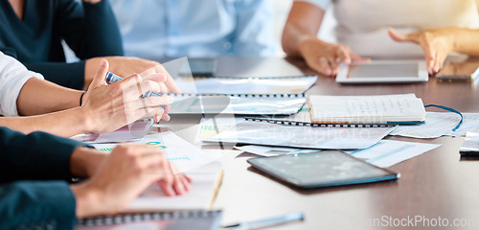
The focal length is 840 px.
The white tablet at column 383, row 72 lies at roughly 7.1 ft from the camera.
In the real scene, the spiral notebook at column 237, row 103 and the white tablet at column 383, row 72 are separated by 1.6 ft, point to point.
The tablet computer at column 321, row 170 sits 4.7 ft from the camera.
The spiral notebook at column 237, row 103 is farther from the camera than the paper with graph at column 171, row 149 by 1.0 ft.
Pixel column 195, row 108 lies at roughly 6.0 ft from the camera.
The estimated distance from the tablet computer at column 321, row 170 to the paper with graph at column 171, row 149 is 1.0 ft.
